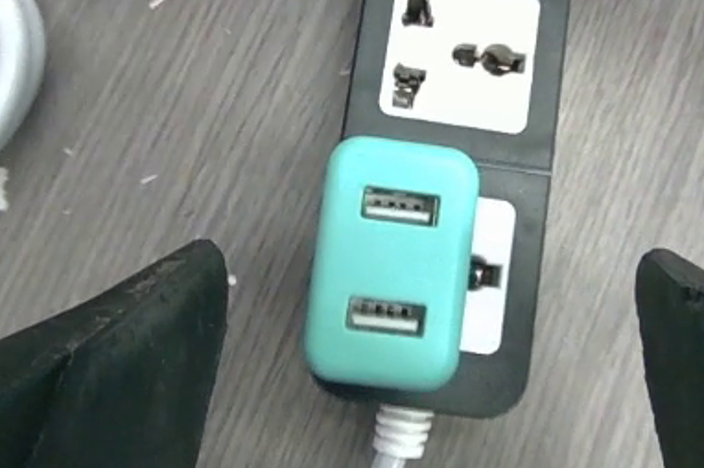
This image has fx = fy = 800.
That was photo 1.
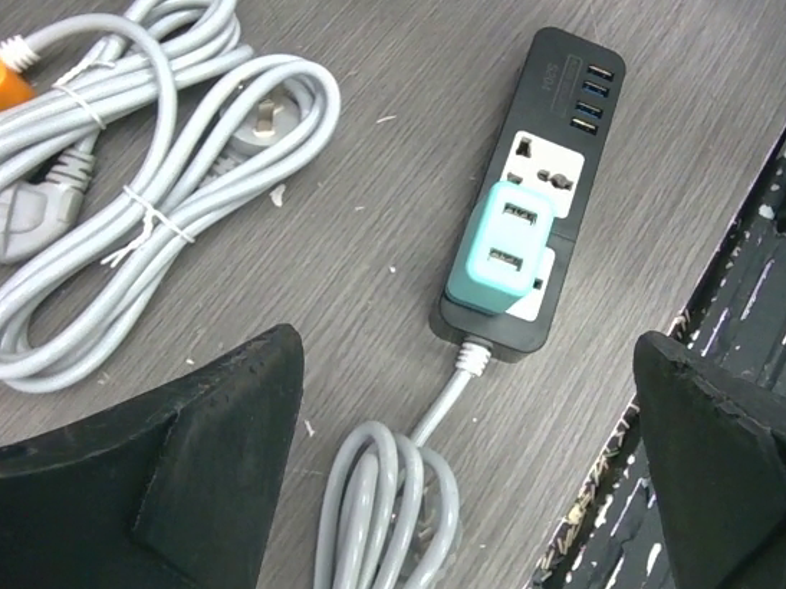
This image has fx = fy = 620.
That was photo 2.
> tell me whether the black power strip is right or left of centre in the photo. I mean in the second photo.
Right
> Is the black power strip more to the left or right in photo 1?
Right
